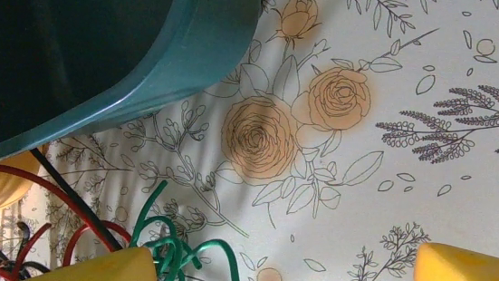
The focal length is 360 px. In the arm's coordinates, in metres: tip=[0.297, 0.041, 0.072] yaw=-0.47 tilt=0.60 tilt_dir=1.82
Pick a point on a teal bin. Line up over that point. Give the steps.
Teal bin: pixel (124, 11)
Going straight down, the gripper lands at: (342, 213)
Error right in the image ≈ -0.113 m
Error up in the image ≈ 0.099 m
Image right, in the arm's axes = (cos(yaw), sin(yaw)) = (cos(-0.47), sin(-0.47)) = (0.892, -0.453)
Image up, in the arm's axes = (-sin(yaw), cos(yaw)) = (0.453, 0.892)
Move = error right × image right + error up × image up = -0.113 × (0.892, -0.453) + 0.099 × (0.453, 0.892) = (-0.056, 0.139) m
New position = tip + move = (0.297, 0.041) + (-0.056, 0.139) = (0.241, 0.180) m
Distance to move = √((-0.056)² + 0.139²) = 0.150 m
Lined up before the move (within 0.02 m)? 0.150 ≥ 0.02, so no
